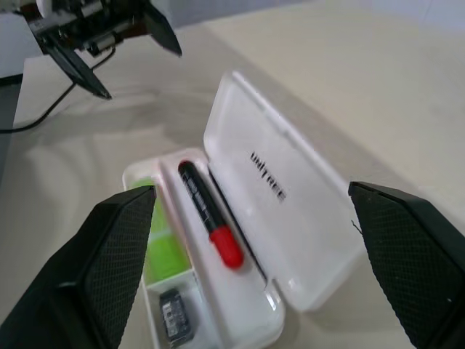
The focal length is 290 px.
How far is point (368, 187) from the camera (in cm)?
9.2
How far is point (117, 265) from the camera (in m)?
0.07
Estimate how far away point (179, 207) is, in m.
0.26
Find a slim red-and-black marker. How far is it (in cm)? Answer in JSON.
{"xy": [221, 236], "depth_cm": 22.3}
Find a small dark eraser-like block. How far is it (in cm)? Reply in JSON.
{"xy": [176, 323], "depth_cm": 18.0}
